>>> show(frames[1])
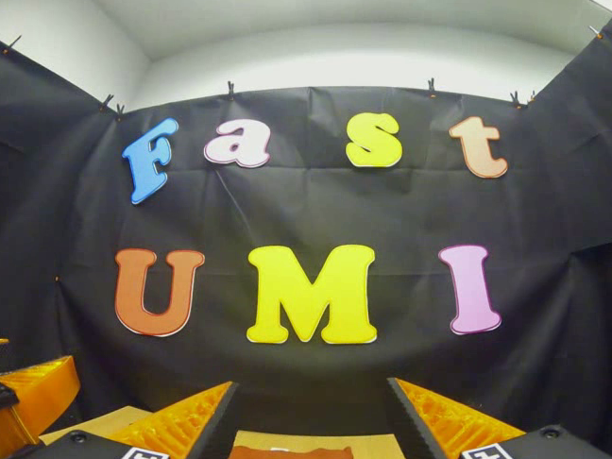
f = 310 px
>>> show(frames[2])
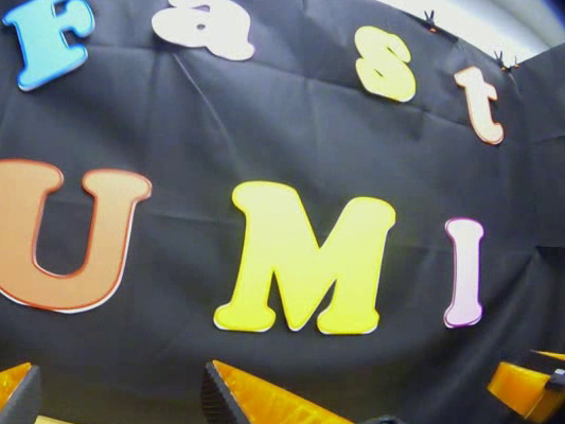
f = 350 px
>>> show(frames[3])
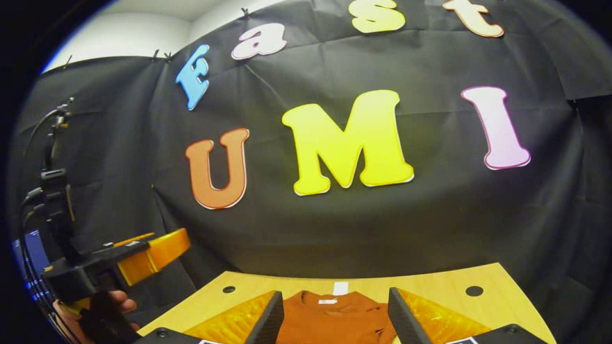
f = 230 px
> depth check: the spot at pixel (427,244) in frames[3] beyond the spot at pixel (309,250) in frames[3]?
no
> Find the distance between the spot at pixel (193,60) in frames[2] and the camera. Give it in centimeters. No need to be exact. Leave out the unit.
60
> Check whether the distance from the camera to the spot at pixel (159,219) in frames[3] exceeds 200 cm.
no
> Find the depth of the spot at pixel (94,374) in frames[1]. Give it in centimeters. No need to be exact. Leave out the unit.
65
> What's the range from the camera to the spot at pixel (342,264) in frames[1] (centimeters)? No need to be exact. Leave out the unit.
77
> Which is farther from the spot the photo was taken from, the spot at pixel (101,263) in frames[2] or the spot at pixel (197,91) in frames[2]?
spot at pixel (197,91) in frames[2]
